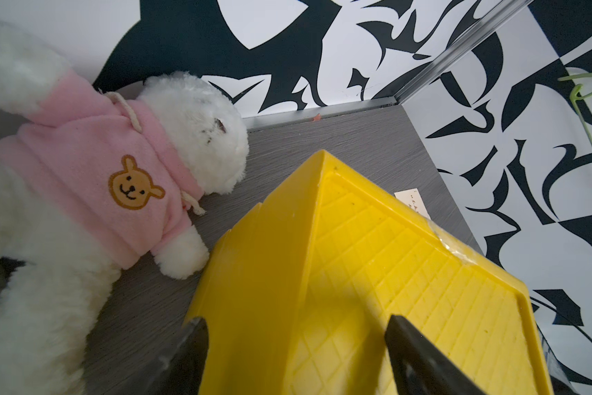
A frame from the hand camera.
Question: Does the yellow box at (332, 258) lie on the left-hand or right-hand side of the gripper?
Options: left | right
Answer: right

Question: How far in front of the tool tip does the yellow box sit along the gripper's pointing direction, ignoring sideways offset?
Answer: 1.4 cm

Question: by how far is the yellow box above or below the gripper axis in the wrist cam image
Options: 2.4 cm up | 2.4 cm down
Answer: 2.4 cm up

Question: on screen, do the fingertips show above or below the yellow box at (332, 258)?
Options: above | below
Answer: below

